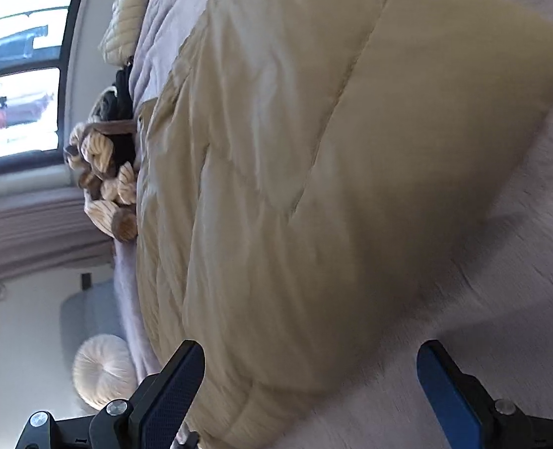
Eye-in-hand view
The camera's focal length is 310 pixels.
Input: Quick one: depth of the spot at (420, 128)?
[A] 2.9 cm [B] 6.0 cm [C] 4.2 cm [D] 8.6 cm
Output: [B]
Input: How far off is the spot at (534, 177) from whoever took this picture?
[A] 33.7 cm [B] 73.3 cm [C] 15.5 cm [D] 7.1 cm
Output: [D]
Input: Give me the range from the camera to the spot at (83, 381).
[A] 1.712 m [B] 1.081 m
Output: [B]
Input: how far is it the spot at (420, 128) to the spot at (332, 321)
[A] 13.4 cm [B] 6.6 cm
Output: [B]
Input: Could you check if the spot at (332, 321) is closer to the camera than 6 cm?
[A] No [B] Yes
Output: [A]
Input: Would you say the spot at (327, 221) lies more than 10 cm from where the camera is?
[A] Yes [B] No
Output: [B]
